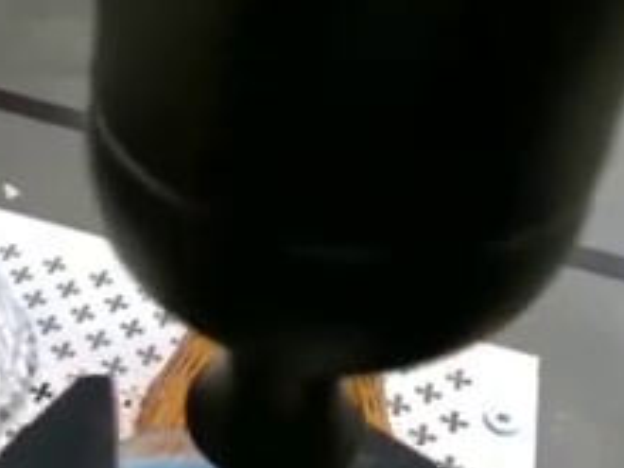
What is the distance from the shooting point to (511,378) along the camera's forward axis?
0.287 metres

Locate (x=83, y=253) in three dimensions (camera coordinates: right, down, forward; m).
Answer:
(-0.075, 0.006, 0.294)

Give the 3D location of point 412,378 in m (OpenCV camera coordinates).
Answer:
(0.027, 0.042, 0.280)

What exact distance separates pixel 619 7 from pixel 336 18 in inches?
0.60

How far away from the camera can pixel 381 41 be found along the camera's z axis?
0.053 metres

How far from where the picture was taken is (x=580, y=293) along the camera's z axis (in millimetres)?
1845

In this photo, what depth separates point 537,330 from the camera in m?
1.754

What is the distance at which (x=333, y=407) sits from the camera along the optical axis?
77 mm

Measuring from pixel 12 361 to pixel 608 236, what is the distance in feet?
6.133

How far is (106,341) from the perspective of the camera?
0.884 feet

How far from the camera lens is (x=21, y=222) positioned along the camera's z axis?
0.299m

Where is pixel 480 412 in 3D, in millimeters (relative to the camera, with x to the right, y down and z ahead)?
(46, 51, 276)

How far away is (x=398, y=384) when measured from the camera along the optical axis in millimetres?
278

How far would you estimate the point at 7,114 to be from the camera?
77.51 inches
